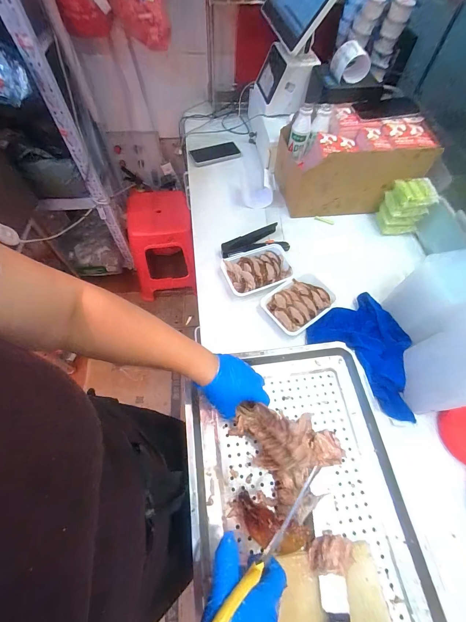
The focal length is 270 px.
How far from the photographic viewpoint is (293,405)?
50.3 cm

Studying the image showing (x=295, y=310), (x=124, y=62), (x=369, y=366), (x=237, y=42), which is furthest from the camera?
(x=124, y=62)

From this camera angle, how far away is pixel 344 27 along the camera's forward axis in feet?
2.458

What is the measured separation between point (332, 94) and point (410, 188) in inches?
12.56

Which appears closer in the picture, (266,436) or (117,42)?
(266,436)

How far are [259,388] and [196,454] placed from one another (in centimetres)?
15.6

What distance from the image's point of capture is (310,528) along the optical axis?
0.396 m

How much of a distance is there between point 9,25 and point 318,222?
3.211ft

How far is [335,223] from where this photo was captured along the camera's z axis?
768mm

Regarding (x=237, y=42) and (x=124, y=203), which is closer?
(x=237, y=42)

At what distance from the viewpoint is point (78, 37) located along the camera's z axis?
948 mm

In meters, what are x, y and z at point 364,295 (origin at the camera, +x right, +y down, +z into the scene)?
(0.303, -0.036, 0.629)

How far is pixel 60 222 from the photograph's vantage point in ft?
4.650

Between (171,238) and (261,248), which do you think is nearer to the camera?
(261,248)

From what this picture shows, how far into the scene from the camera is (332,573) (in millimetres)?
373

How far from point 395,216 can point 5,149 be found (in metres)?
1.265

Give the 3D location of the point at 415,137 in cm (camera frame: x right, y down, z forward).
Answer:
(43.5, -41.2, 64.9)

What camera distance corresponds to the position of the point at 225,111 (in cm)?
101.3

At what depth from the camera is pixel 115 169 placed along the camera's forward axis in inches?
53.54

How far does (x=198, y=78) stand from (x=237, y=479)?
139.7 cm

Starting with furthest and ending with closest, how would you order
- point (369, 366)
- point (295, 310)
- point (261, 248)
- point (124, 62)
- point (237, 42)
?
1. point (124, 62)
2. point (237, 42)
3. point (261, 248)
4. point (295, 310)
5. point (369, 366)

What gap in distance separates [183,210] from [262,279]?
789 millimetres

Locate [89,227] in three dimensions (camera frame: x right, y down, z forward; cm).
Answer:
(-80.5, -46.9, 153.3)
